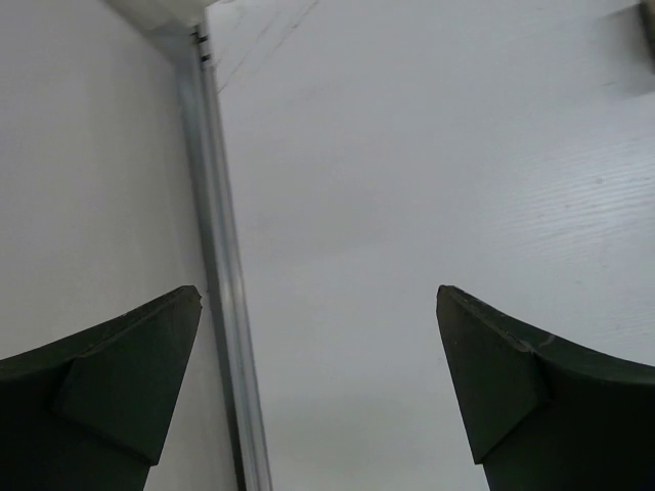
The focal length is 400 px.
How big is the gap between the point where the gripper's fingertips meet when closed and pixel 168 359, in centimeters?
5.4

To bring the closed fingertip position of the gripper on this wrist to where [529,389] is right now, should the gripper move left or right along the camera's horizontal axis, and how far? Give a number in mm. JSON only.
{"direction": "right", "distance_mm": 46}

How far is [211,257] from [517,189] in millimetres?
373

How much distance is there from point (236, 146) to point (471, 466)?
1.373 feet

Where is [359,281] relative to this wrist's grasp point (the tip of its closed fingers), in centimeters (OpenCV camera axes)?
(3.6, 1.5, 26.1)

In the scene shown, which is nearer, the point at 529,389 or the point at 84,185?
the point at 529,389

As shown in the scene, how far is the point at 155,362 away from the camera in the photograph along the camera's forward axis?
0.379ft

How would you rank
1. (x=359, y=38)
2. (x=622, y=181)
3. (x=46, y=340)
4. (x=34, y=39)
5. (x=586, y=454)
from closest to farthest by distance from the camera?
(x=586, y=454)
(x=46, y=340)
(x=622, y=181)
(x=34, y=39)
(x=359, y=38)

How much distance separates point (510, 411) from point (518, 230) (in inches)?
12.21

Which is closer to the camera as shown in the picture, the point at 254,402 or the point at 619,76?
the point at 619,76

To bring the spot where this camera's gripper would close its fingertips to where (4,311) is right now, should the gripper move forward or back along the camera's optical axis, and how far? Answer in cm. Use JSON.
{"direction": "forward", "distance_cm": 14.1}

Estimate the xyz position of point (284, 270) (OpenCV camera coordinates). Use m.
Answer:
(-0.051, 0.021, 0.442)

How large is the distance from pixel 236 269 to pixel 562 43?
16.01 inches

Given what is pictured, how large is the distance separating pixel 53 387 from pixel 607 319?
15.21 inches

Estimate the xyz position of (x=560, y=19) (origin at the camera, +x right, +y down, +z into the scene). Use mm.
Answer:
(216, -217, 372)

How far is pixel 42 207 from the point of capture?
337mm

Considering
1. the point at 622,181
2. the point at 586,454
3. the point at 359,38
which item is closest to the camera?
the point at 586,454

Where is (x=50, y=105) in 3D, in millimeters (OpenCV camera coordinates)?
(-260, -135, 368)

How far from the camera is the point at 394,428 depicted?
15.06 inches

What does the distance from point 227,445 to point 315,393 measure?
0.16 metres

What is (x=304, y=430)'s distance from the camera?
0.41 meters

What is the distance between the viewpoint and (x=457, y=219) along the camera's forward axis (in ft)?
1.26

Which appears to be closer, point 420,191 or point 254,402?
point 420,191

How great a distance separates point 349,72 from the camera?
44.1 cm

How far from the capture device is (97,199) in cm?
39.7

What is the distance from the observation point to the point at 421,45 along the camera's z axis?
0.42 meters

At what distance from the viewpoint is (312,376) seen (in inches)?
16.40
